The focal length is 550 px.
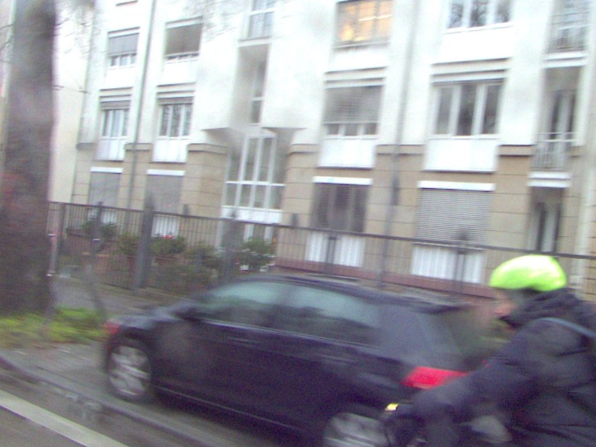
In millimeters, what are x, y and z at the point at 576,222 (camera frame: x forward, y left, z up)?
(13037, -6884, 49)

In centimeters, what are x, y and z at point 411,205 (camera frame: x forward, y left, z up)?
(1576, -331, 50)

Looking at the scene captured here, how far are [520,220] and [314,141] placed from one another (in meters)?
7.16

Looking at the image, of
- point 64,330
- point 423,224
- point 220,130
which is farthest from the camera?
point 220,130

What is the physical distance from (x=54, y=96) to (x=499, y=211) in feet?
34.6

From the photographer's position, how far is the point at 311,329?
4.82 meters

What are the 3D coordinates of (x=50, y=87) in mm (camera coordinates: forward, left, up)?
(8426, 3452, 1830)

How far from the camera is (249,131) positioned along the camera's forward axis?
68.3 ft

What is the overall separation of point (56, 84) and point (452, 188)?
1015 centimetres

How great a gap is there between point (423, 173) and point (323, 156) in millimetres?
3725

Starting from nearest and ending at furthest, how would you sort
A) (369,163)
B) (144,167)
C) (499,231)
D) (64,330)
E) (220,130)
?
(64,330) < (499,231) < (369,163) < (220,130) < (144,167)

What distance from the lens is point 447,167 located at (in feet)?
50.6

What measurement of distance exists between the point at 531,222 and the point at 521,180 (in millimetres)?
1147

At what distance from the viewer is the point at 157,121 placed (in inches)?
917

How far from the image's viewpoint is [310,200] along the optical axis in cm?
1800

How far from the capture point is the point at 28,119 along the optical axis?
27.0ft

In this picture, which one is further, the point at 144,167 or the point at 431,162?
the point at 144,167

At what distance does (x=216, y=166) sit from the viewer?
2120 cm

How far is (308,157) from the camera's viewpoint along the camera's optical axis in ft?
59.9

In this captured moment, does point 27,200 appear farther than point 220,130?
No

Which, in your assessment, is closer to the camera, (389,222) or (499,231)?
(499,231)

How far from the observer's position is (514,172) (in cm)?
1406

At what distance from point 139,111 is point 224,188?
17.9 feet
